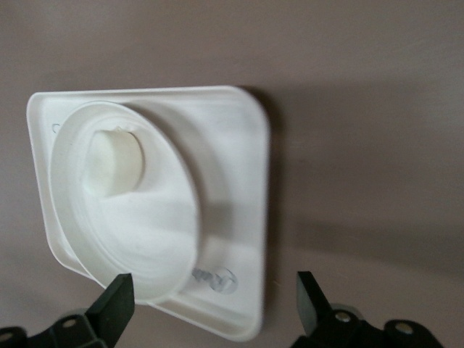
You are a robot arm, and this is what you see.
How wide is the bun @ [114, 161] from the gripper's point of view?
[a] 51mm [b] 227mm [c] 138mm [d] 84mm
-> a
What is the distance between the camera and the bun @ [114, 161]?
[a] 123mm [b] 245mm
-> b
